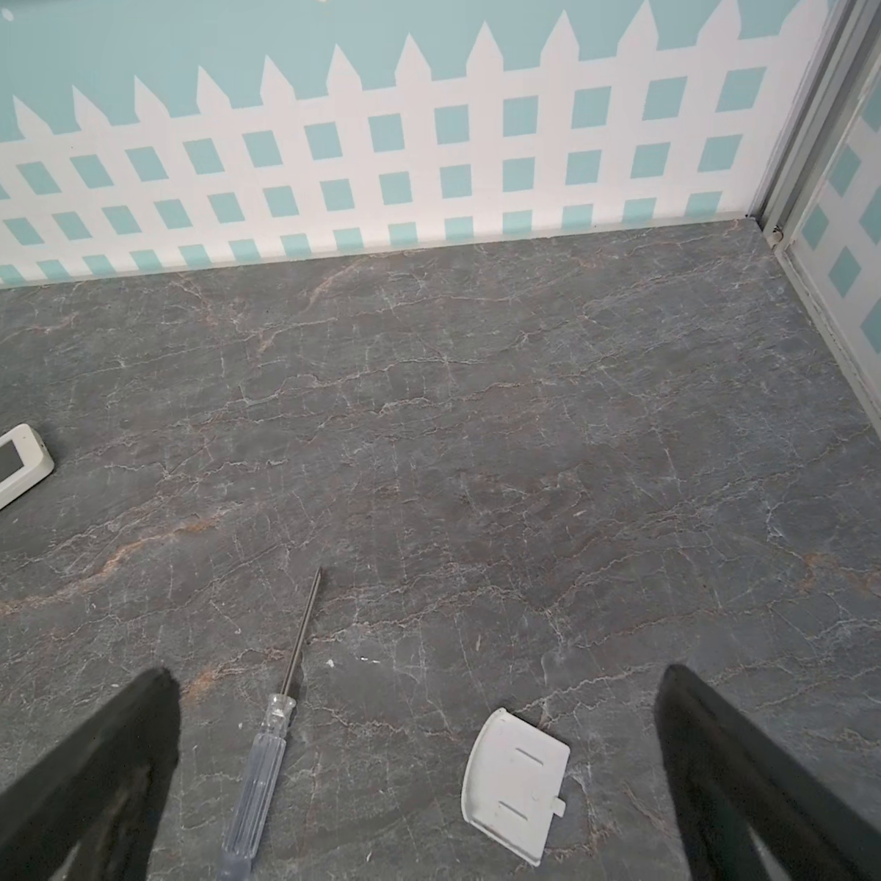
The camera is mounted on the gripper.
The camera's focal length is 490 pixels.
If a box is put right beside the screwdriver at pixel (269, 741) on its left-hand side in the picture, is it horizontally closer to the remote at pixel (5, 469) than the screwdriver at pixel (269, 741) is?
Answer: Yes
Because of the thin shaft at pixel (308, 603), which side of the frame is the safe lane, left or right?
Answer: Right
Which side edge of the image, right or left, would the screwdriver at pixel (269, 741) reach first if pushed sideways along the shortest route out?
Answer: Left
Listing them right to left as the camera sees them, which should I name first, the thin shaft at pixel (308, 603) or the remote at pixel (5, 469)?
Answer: The thin shaft
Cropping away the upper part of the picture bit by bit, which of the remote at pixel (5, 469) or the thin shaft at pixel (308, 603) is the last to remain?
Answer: The thin shaft
